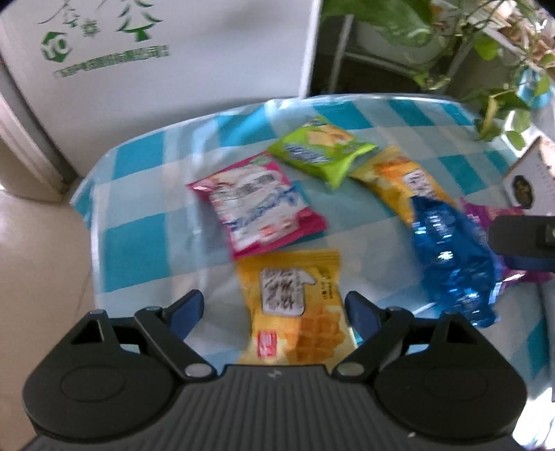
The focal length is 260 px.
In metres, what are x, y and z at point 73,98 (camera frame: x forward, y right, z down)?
(0.274, -0.319, -0.215)

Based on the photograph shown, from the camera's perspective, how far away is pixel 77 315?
0.401 m

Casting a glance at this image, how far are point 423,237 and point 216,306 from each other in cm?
13.6

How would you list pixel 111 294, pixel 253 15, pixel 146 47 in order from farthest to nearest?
pixel 146 47 → pixel 253 15 → pixel 111 294

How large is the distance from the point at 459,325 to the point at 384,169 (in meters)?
0.154

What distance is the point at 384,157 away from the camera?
0.216m

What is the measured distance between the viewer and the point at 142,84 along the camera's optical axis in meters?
0.260

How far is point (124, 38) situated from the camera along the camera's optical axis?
0.193 m

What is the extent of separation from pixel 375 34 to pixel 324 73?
148 mm

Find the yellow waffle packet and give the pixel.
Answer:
[295, 305]

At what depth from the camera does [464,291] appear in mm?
120

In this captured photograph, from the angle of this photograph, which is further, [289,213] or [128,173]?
[128,173]

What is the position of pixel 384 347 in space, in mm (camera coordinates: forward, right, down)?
(69, 34, 35)

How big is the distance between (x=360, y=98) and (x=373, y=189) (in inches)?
6.12

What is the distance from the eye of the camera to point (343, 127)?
24.7 centimetres

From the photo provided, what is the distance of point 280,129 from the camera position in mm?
239

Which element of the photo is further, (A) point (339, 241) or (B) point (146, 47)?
(B) point (146, 47)

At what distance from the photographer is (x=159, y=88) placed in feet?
0.871

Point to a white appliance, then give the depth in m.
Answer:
(194, 45), 0.211 m
